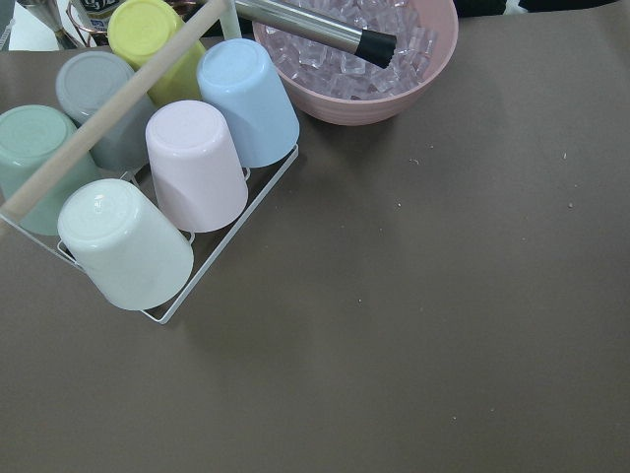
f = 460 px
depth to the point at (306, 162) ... 49.4 centimeters
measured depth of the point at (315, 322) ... 43.6 centimeters
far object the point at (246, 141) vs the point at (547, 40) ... the point at (547, 40)
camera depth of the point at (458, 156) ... 49.9 centimeters
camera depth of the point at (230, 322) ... 43.4 centimeters
